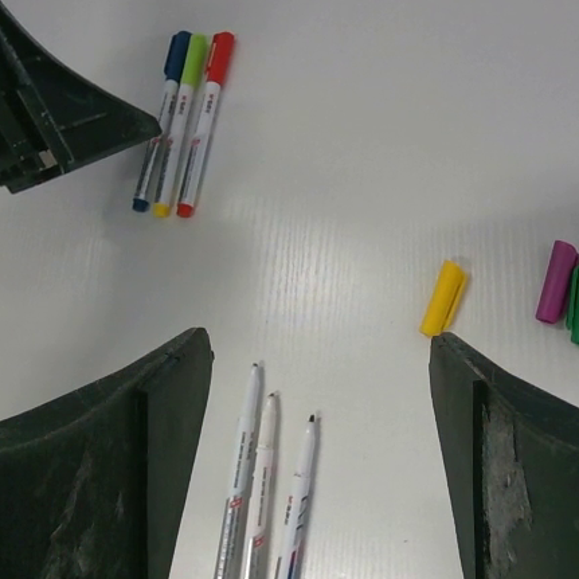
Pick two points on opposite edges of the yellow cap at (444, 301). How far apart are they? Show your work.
Actual span ~ 4.0 cm
Opposite edges: (432, 336), (457, 265)
Span in the image = sqrt((457 - 432)**2 + (336 - 265)**2) = 75 px
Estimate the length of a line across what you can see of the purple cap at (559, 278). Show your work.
Actual span ~ 4.2 cm
Opposite edges: (548, 323), (569, 244)
Span in the image = sqrt((569 - 548)**2 + (323 - 244)**2) = 82 px
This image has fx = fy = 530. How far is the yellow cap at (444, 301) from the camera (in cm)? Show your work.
Depth = focal length * actual span / span in the image = 530 * 4.0 / 75 = 28.3 cm
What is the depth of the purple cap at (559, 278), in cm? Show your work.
Depth = focal length * actual span / span in the image = 530 * 4.2 / 82 = 27.1 cm
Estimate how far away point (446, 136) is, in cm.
31.4
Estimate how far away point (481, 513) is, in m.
0.10
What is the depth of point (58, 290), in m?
0.38
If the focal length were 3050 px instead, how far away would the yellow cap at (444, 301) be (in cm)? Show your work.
Depth = focal length * actual span / span in the image = 3050 * 4.0 / 75 = 162.7 cm
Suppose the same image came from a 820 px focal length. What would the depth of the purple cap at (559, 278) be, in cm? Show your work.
Depth = focal length * actual span / span in the image = 820 * 4.2 / 82 = 42.0 cm
